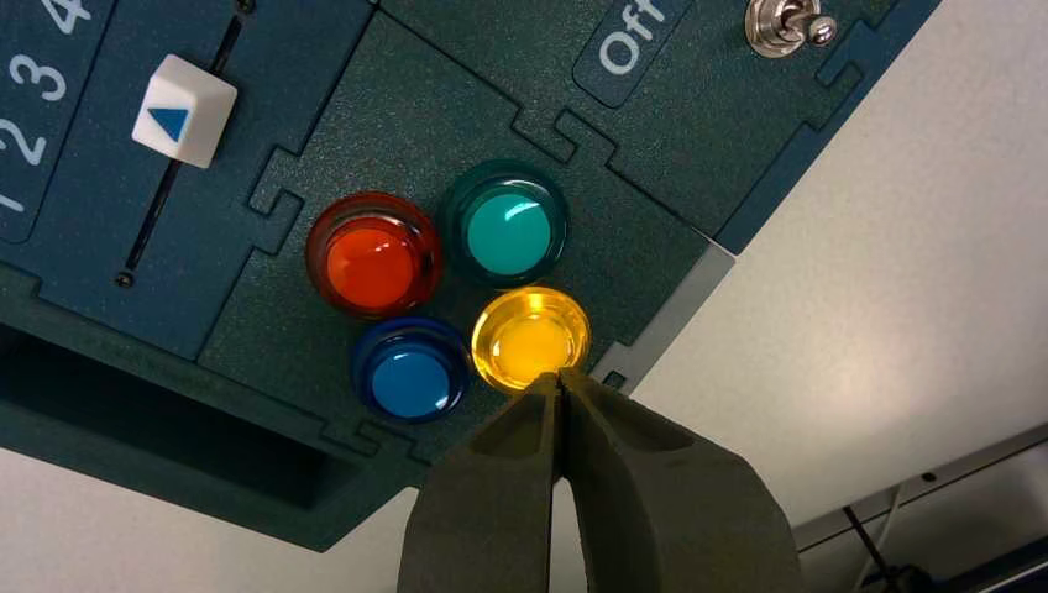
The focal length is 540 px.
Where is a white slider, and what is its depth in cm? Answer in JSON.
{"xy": [183, 110], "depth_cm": 10.3}
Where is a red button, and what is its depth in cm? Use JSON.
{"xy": [373, 255], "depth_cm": 12.6}
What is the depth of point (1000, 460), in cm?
44.6
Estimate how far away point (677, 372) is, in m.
0.27
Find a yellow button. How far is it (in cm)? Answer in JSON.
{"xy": [529, 337], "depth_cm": 14.2}
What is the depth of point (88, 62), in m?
0.11
